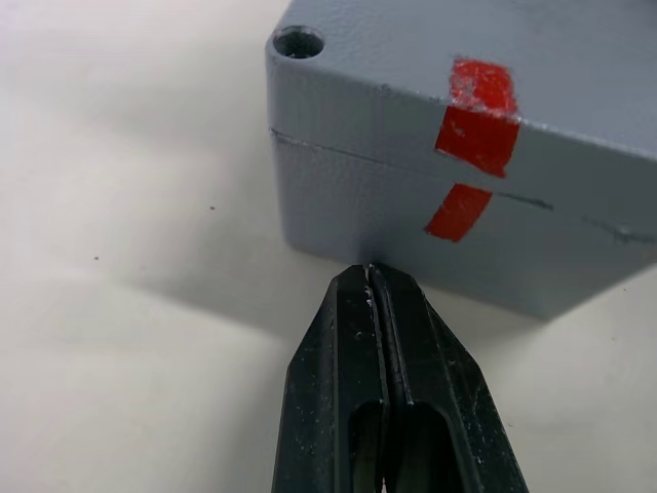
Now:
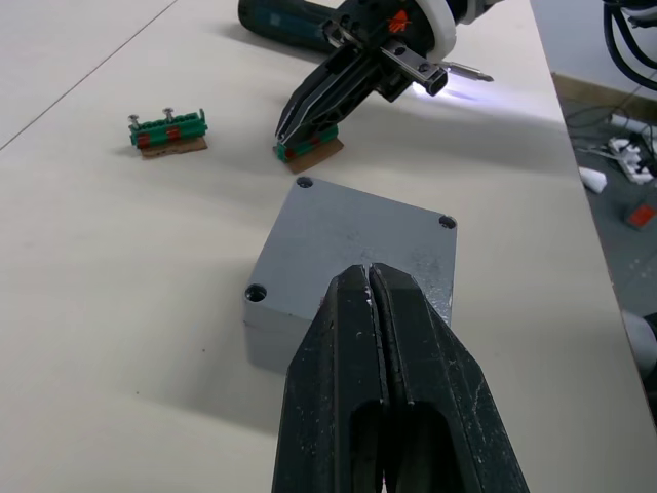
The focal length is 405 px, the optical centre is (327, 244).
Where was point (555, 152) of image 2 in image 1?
out of view
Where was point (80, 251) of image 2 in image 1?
[72, 52]
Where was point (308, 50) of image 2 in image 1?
out of view
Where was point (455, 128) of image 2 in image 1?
out of view
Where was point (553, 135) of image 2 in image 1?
out of view
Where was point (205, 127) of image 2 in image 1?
out of view
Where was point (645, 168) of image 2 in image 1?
out of view
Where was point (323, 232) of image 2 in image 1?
out of view
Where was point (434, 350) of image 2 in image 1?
on the gripper
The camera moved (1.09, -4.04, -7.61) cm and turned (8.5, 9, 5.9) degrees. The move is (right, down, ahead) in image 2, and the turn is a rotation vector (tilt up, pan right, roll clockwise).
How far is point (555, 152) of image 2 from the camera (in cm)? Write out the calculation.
Same point in image 1: out of view, so can't triangulate
Estimated depth ≈ 34.5 cm
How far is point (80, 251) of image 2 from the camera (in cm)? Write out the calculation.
Same point in image 1: (72, 52)
Lens distortion: small
With the camera's turn undone = (72, 52) rotated by (-8.5, -9, -5.9) degrees = (-27, 134)
Parallax in y = 134 − 251 = -117 px
Pixels from centre = 134 − 244 = -110 px
Depth = (focal length × move down − pixels from centre × move ahead) / parallax = (405 × (-4.04) − (-110) × (-7.61)) / (-117) = (-1636.2 − 837.1) / (-117) = -2473.3 / (-117) = 21.1 cm
